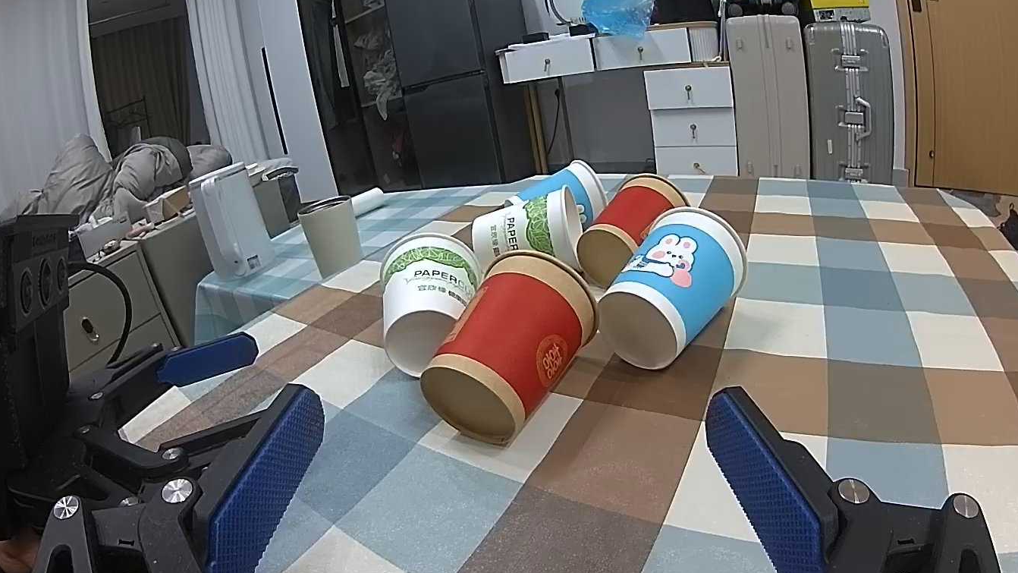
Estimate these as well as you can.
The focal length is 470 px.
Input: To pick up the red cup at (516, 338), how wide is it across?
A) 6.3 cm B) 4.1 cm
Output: A
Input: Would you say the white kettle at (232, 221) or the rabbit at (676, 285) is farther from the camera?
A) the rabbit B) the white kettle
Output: B
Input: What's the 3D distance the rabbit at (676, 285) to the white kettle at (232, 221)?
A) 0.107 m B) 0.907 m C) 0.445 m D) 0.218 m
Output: B
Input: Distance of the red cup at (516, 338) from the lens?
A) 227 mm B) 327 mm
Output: A
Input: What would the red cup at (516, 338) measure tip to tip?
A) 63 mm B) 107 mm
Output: B
